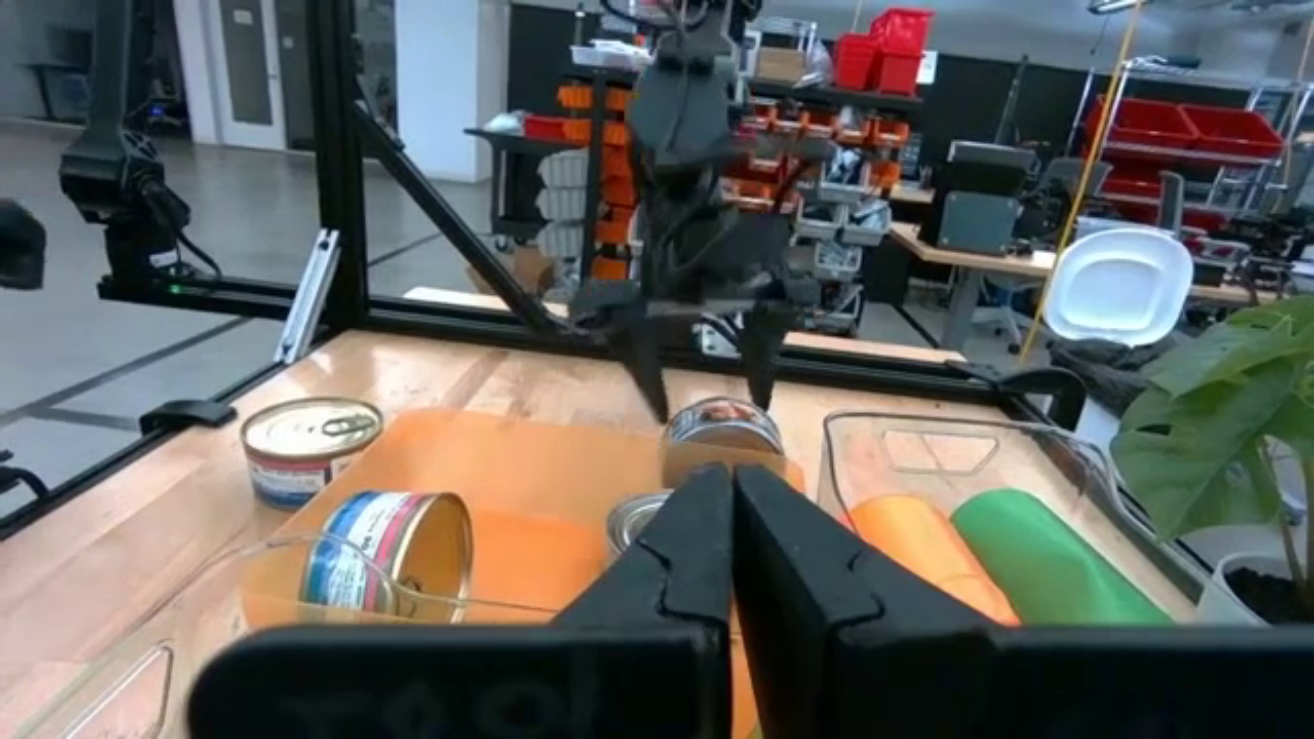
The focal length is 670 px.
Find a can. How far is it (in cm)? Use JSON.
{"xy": [308, 434], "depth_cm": 41.8}
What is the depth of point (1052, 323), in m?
1.96
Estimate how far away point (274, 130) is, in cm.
375.3
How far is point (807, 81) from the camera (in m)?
1.98
